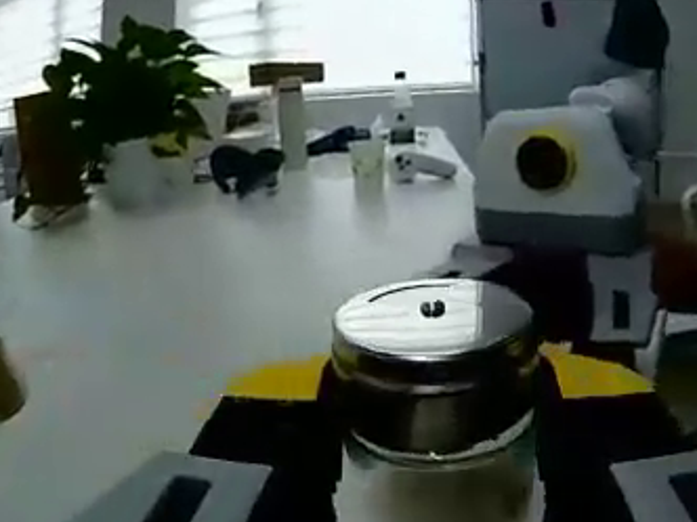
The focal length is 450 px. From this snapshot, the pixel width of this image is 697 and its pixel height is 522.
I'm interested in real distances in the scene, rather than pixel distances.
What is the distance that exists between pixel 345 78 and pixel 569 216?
220.0 centimetres

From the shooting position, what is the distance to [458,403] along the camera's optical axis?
0.294 ft

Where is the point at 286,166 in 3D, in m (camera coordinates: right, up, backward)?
(-0.154, 0.223, -1.055)

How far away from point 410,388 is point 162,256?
1.703ft

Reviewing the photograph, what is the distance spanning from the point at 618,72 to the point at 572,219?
1985 millimetres

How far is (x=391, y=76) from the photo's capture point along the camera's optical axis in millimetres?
2103

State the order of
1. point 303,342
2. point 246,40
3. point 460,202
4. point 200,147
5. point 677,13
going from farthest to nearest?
point 246,40
point 677,13
point 200,147
point 460,202
point 303,342

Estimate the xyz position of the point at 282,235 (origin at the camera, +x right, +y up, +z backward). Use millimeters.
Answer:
(-90, 32, -596)

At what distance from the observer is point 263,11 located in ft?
6.947

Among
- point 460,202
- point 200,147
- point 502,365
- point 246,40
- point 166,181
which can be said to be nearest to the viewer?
point 502,365

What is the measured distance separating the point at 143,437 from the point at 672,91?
244.1 cm

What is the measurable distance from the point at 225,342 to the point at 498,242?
24.3 cm

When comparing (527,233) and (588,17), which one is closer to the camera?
(527,233)

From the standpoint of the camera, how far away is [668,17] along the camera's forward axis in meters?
1.529

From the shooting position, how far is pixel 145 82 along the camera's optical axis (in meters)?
0.730

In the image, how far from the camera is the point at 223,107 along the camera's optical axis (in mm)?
1326

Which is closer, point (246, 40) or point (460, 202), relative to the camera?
point (460, 202)

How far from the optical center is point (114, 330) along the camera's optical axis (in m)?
0.369

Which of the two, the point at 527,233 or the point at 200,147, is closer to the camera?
the point at 527,233

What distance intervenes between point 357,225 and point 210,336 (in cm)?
30.7

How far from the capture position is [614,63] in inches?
62.35

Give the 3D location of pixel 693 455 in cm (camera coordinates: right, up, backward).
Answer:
(5.2, -3.6, -5.1)

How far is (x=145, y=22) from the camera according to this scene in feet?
7.228
